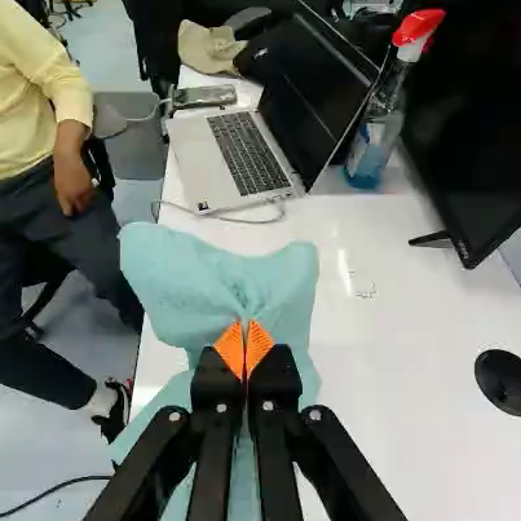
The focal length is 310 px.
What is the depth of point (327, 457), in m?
0.108
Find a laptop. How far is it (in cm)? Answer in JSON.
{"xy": [239, 157], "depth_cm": 64.4}
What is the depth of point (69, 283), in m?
1.389
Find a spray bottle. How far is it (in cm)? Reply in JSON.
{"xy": [380, 127], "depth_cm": 52.7}
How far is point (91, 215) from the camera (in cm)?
79.0
